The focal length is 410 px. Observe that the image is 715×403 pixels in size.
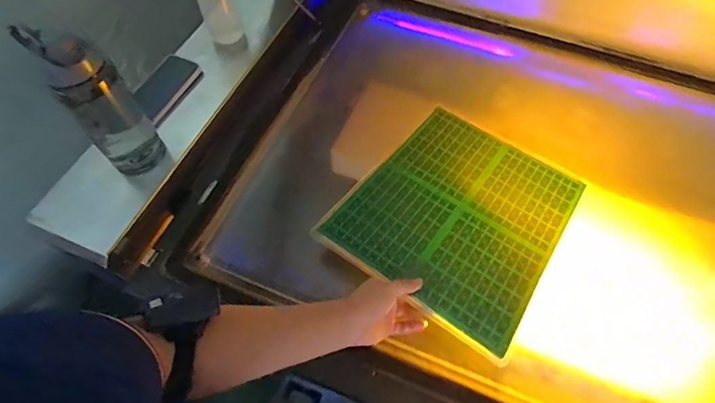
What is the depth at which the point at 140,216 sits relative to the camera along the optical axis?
666 mm

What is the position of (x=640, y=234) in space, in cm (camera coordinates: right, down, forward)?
(69.2, 8.1, 100.1)

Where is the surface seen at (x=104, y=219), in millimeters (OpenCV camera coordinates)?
(-401, 29, 658)

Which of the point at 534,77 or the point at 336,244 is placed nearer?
the point at 336,244

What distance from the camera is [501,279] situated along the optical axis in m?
0.602

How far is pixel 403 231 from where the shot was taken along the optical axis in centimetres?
64.3

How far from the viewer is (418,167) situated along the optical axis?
72.6cm

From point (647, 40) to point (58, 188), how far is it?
1186 millimetres

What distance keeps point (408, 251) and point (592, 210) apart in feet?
2.313

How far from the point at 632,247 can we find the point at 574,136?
308mm

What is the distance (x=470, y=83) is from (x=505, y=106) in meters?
0.108

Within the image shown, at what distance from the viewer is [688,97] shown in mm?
916

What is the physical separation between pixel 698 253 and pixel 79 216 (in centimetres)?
122.6

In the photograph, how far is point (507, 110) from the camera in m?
1.065

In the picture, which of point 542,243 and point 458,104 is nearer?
point 542,243

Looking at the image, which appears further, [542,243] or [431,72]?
[431,72]

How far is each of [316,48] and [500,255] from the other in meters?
0.558

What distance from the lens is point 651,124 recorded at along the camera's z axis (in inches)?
38.07

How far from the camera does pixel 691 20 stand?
0.850 m

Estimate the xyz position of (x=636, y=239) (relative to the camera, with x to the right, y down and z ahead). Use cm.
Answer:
(68.4, 9.3, 100.8)

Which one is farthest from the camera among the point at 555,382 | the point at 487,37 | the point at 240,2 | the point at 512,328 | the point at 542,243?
the point at 487,37

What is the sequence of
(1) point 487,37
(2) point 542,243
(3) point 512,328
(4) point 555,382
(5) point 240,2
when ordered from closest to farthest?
(3) point 512,328, (2) point 542,243, (4) point 555,382, (5) point 240,2, (1) point 487,37

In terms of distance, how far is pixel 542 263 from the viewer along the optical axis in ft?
2.056
